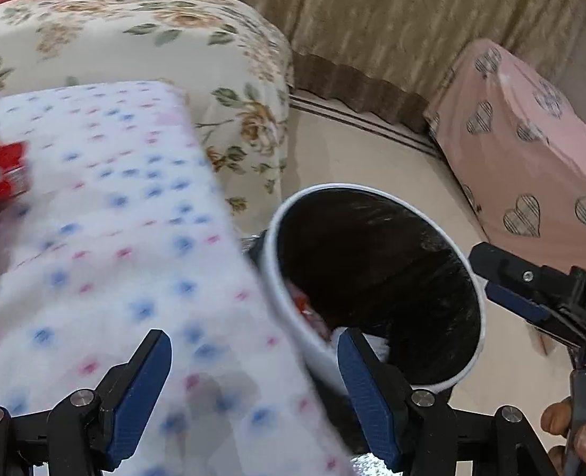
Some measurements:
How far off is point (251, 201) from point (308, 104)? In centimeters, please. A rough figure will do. roughly 112 cm
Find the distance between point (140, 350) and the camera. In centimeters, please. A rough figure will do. The camera is 9 cm from point (140, 350).
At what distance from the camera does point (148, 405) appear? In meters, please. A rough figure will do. Around 0.08 m.
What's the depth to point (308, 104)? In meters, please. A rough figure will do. 1.73 m or so.
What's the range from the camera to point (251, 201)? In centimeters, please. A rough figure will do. 84 cm or so.
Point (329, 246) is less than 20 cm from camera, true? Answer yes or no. no
